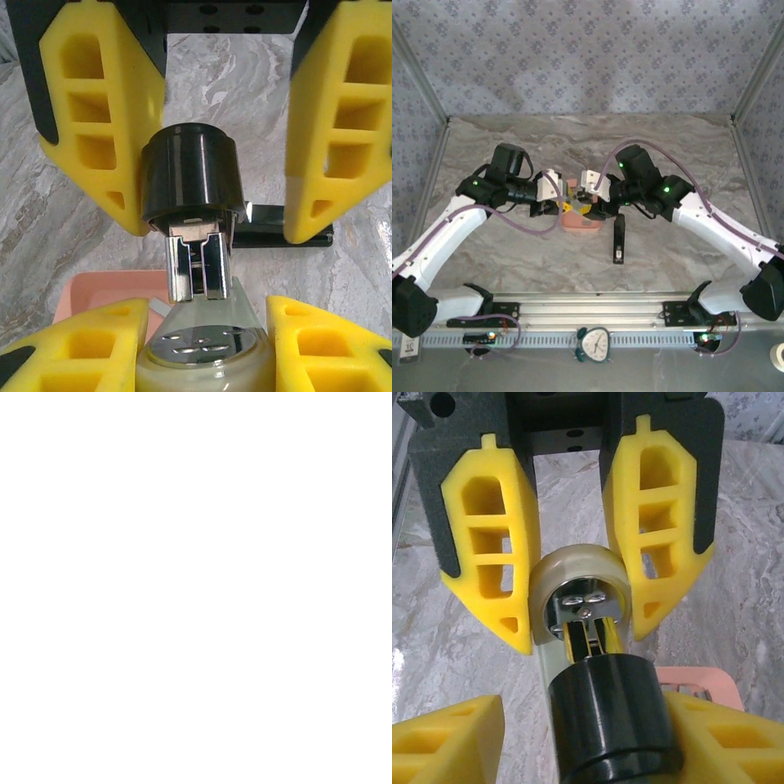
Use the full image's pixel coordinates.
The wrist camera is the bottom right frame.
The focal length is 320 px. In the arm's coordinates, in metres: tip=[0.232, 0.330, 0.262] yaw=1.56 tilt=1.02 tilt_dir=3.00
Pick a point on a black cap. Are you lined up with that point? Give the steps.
Black cap: pixel (612, 718)
Going straight down, the gripper lands at: (579, 709)
Gap right in the image ~ 0.001 m
Gap up in the image ~ -0.007 m
Image right, in the arm's axes = (cos(yaw), sin(yaw)) = (cos(1.56), sin(1.56)) = (0.011, 1.000)
Image up, in the arm's axes = (-sin(yaw), cos(yaw)) = (-1.000, 0.011)
Move = gap right * image right + gap up * image up = 0.001 * (0.011, 1.000) + (-0.007) * (-1.000, 0.011) = (0.007, 0.001) m
Target = tip + move = (0.232, 0.330) + (0.007, 0.001) = (0.239, 0.331) m
Distance to move = sqrt(0.007**2 + 0.001**2) = 0.007 m
Lined up (within 0.02 m)? 0.007 < 0.02, so yes
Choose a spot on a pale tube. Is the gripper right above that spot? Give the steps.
Pale tube: pixel (577, 555)
Going straight down, the gripper lands at: (579, 709)
Gap right in the image ~ -0.003 m
Gap up in the image ~ 0.043 m
Image right, in the arm's axes = (cos(yaw), sin(yaw)) = (cos(1.56), sin(1.56)) = (0.011, 1.000)
Image up, in the arm's axes = (-sin(yaw), cos(yaw)) = (-1.000, 0.011)
Move = gap right * image right + gap up * image up = -0.003 * (0.011, 1.000) + 0.043 * (-1.000, 0.011) = (-0.043, -0.003) m
Target = tip + move = (0.232, 0.330) + (-0.043, -0.003) = (0.189, 0.327) m
Distance to move = sqrt((-0.043)**2 + (-0.003)**2) = 0.043 m
Lined up (within 0.02 m)? 0.043 >= 0.02, so no
